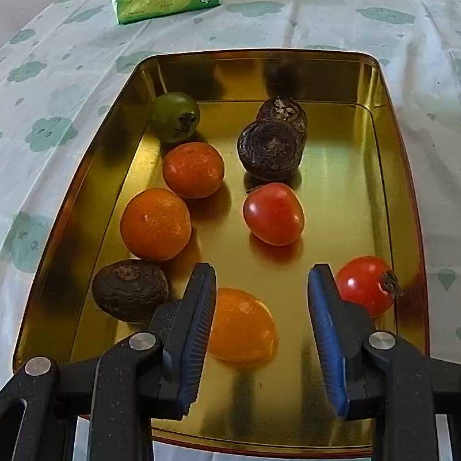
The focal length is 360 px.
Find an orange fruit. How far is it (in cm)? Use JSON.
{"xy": [156, 219], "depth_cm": 18.0}
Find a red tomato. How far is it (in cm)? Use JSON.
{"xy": [271, 209], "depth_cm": 18.5}
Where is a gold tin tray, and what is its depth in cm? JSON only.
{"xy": [355, 188], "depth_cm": 22.2}
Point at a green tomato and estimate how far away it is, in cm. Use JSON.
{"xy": [176, 113], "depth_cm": 23.3}
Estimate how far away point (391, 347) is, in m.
0.073
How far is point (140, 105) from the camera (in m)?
0.248
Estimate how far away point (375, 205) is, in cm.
21.3
